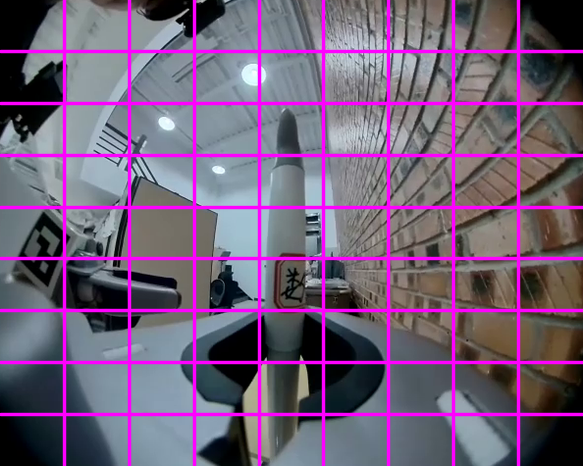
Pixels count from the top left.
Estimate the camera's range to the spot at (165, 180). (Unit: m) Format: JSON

{"value_m": 4.05}

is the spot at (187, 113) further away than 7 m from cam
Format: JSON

{"value": false}

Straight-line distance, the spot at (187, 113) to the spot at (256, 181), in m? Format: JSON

{"value_m": 3.62}

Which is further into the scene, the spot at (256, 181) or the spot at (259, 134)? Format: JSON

{"value": "spot at (256, 181)"}

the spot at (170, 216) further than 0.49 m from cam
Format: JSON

{"value": true}

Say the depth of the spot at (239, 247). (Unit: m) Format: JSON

{"value_m": 5.67}

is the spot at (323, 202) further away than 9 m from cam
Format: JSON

{"value": false}

